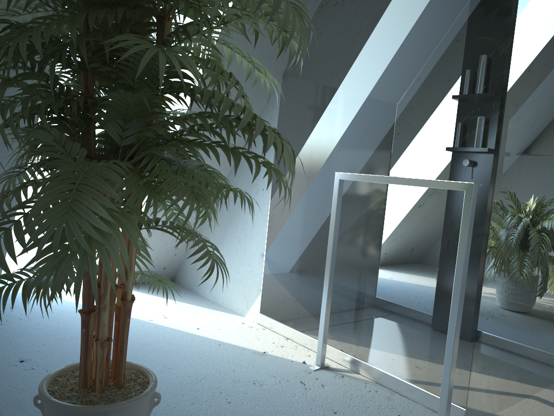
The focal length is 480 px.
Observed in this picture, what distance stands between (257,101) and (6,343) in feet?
5.45

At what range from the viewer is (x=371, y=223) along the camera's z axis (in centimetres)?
206

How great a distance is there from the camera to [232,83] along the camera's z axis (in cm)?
108

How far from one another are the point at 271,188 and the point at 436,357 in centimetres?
121

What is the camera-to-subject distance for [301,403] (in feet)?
5.78

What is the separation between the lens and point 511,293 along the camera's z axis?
102 inches

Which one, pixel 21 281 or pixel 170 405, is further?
pixel 170 405

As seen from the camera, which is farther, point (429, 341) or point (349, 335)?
point (349, 335)

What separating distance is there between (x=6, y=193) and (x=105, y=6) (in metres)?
0.51

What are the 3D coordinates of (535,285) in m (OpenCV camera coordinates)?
(1.34, 0.40, 2.49)

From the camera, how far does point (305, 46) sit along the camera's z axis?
0.90 meters

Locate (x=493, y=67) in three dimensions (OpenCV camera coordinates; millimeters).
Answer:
(754, -488, 1669)

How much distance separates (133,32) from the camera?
1.15 m

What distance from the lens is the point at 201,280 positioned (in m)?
3.13

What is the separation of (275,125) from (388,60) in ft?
2.51

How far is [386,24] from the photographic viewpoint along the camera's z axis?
2.03m

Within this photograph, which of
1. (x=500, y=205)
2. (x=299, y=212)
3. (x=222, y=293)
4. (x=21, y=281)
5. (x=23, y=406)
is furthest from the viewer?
(x=222, y=293)

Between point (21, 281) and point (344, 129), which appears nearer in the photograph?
point (21, 281)

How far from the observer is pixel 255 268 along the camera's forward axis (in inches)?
106

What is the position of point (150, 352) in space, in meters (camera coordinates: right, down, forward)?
(-0.56, 0.63, 2.10)

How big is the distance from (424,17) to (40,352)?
2069 mm

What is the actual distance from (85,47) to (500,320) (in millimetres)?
2493

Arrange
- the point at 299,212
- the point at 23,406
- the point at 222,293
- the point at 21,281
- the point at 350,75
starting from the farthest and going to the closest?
the point at 222,293 > the point at 299,212 > the point at 350,75 > the point at 23,406 > the point at 21,281
